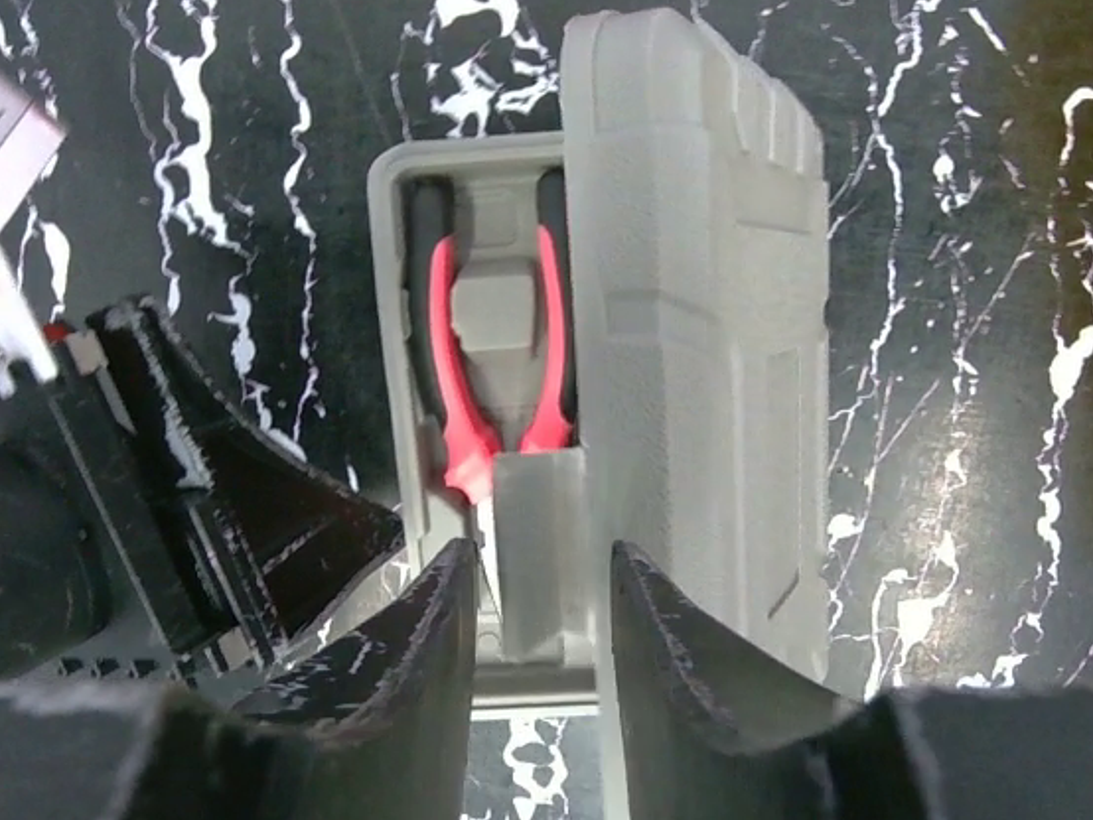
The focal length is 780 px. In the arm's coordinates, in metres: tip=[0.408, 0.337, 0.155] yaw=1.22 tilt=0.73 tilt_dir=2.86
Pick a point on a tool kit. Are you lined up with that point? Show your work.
Tool kit: at (602, 288)
Where the gripper would land if lowered vertically: (578, 461)
Error right in the picture ≈ 0.010 m
Error up in the picture ≈ 0.053 m
Picture right, in the arm's axes = (cos(yaw), sin(yaw)) = (cos(1.22), sin(1.22)) = (0.344, 0.939)
Picture up, in the arm's axes = (-sin(yaw), cos(yaw)) = (-0.939, 0.344)
Move = error right × picture right + error up × picture up = 0.010 × (0.344, 0.939) + 0.053 × (-0.939, 0.344) = (-0.046, 0.028) m
New position = tip + move = (0.408, 0.337) + (-0.046, 0.028) = (0.362, 0.365) m
Length of the move = √((-0.046)² + 0.028²) = 0.054 m
Lined up (within 0.02 m)? 0.054 ≥ 0.02, so no
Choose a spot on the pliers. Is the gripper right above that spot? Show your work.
Pliers: at (472, 442)
Where the gripper would land if lowered vertically: (578, 461)
Error right in the picture ≈ -0.034 m
Error up in the picture ≈ 0.011 m
Picture right, in the arm's axes = (cos(yaw), sin(yaw)) = (cos(1.22), sin(1.22)) = (0.344, 0.939)
Picture up, in the arm's axes = (-sin(yaw), cos(yaw)) = (-0.939, 0.344)
Move = error right × picture right + error up × picture up = -0.034 × (0.344, 0.939) + 0.011 × (-0.939, 0.344) = (-0.022, -0.028) m
New position = tip + move = (0.408, 0.337) + (-0.022, -0.028) = (0.386, 0.309) m
Length of the move = √((-0.022)² + (-0.028)²) = 0.036 m
Lined up (within 0.02 m)? 0.036 ≥ 0.02, so no
